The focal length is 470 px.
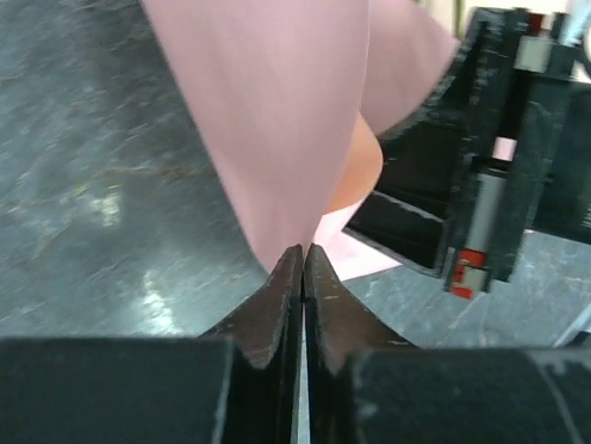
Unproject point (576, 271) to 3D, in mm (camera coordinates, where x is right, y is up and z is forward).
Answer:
(245, -43, 399)

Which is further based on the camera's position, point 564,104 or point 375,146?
point 375,146

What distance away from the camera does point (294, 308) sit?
99mm

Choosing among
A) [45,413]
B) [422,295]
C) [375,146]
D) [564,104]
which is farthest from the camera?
[422,295]

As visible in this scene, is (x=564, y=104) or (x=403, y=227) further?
(x=403, y=227)

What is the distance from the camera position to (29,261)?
172mm

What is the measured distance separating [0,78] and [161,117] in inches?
2.29

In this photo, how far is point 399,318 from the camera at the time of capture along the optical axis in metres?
0.280

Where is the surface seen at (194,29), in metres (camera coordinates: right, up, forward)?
(-0.042, 0.080, 0.191)

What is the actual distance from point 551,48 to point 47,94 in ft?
0.560

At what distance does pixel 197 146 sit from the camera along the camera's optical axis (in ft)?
0.675

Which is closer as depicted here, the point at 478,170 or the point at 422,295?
the point at 478,170

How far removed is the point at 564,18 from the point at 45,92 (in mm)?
176

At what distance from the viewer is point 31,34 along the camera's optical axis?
0.554 feet

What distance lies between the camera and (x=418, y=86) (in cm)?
25.5

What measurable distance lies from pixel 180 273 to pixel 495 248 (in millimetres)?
127

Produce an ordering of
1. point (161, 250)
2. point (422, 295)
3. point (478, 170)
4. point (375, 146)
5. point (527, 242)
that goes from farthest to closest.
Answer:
point (527, 242) > point (422, 295) > point (161, 250) > point (375, 146) > point (478, 170)

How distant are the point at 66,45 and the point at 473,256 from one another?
0.170 metres

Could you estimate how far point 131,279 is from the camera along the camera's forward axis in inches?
7.60

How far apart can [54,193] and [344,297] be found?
0.127 meters

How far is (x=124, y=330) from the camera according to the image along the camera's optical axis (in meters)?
0.193

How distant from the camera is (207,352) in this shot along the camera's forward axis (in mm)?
34

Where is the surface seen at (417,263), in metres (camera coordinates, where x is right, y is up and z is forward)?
(0.049, -0.017, 0.188)
